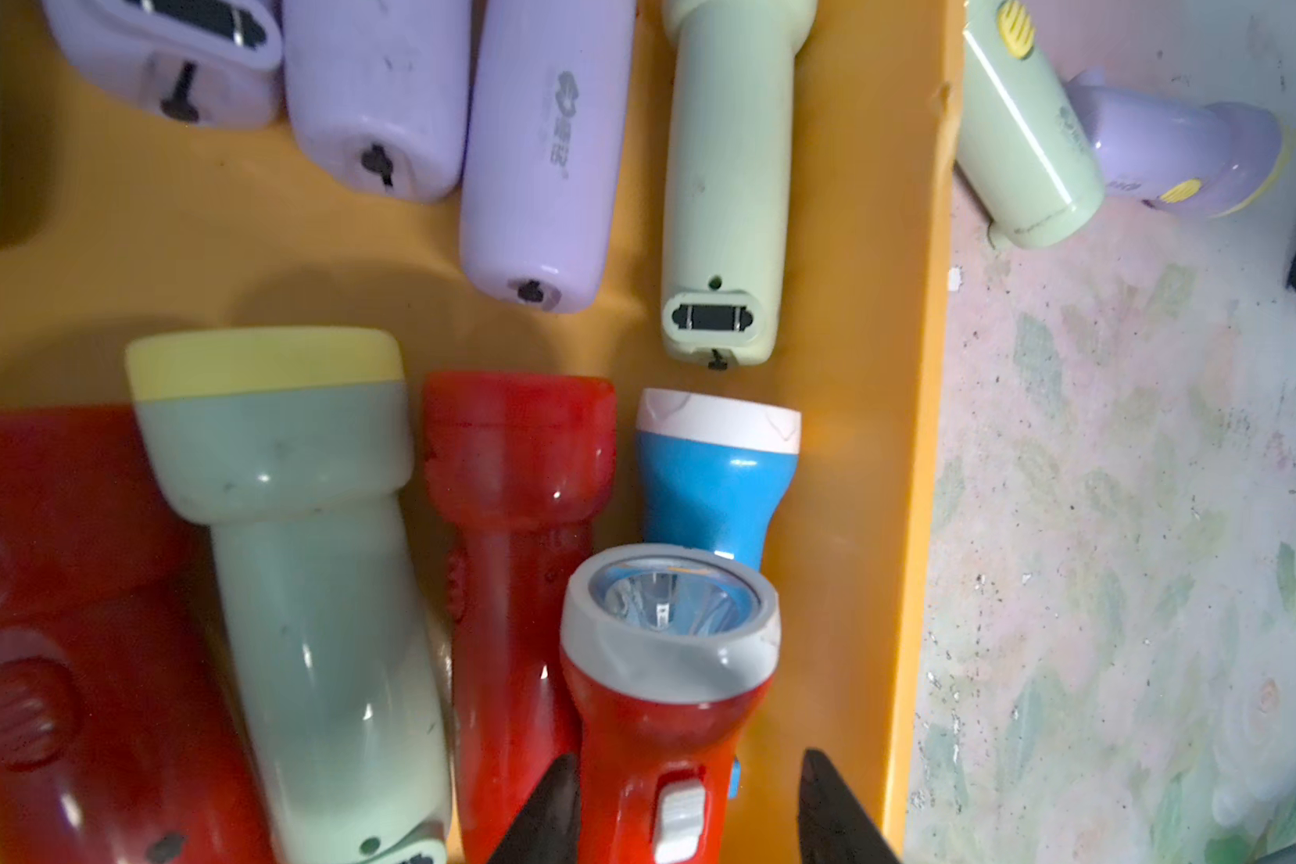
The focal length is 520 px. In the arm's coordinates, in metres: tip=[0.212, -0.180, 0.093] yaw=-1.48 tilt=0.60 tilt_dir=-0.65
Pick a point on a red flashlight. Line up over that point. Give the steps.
Red flashlight: pixel (670, 691)
Where the gripper would land: (684, 752)
Gap right in the image ≈ -0.004 m
Gap up in the image ≈ 0.012 m
Image right, in the arm's axes = (cos(yaw), sin(yaw)) = (cos(-1.48), sin(-1.48)) = (0.091, -0.996)
Image up, in the arm's axes = (-sin(yaw), cos(yaw)) = (0.996, 0.091)
Move = gap right · image right + gap up · image up = -0.004 · (0.091, -0.996) + 0.012 · (0.996, 0.091) = (0.012, 0.005) m
Goal = tip + move = (0.212, -0.180) + (0.012, 0.005) = (0.224, -0.175) m
Distance to move = √(0.012² + 0.005²) = 0.013 m
Lined up before the move (within 0.02 m)? 0.013 < 0.02, so yes
